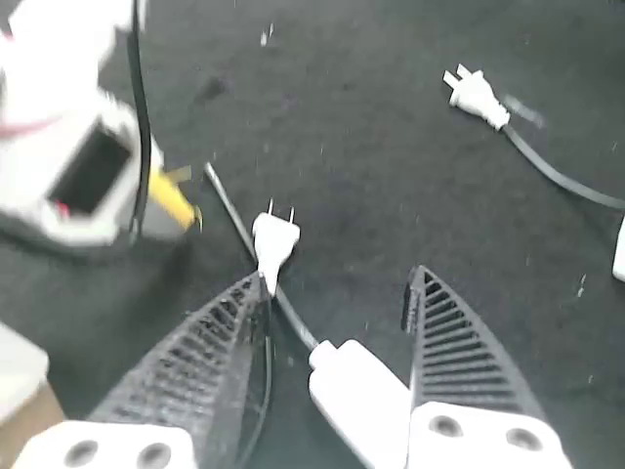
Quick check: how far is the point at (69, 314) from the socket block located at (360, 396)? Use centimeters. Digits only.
14.6
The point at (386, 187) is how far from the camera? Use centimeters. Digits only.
26.6
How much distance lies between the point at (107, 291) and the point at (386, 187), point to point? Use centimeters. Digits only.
16.4
